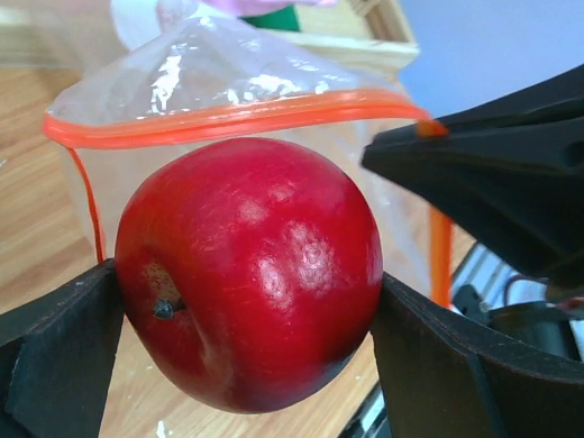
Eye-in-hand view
What width must the gripper clear to close on the red apple at x=248, y=256? I need it in cm. Answer in a sentence.
That'd be about 7.3 cm.
What's the camera's distance to the red apple at x=248, y=256? I need it in cm. Tell me briefly.
Close to 10.0 cm.
